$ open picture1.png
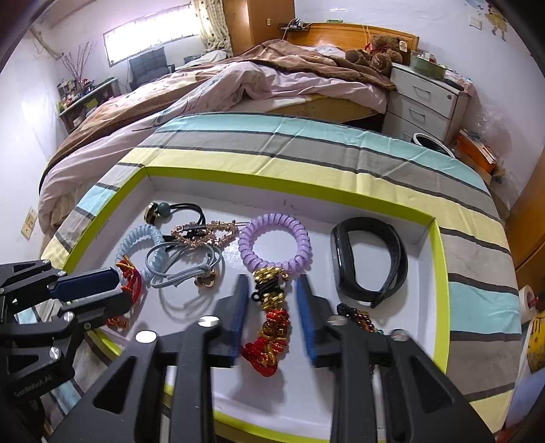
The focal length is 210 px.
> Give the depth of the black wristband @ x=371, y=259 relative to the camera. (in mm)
about 141 mm
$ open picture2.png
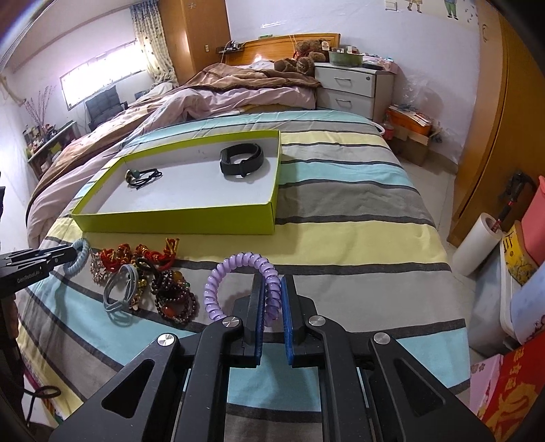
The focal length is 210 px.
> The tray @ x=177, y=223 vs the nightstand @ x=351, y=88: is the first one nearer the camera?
yep
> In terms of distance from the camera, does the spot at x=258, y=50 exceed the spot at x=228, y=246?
yep
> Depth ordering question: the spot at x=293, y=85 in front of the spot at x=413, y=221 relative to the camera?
nope
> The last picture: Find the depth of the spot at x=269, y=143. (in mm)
about 262 mm
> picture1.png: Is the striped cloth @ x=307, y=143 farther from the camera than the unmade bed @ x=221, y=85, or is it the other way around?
the unmade bed
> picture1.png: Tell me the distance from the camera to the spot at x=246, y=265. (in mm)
about 144 mm
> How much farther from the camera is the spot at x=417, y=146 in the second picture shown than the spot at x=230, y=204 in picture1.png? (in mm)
861 mm
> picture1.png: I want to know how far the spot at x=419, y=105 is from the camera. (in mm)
about 729 mm
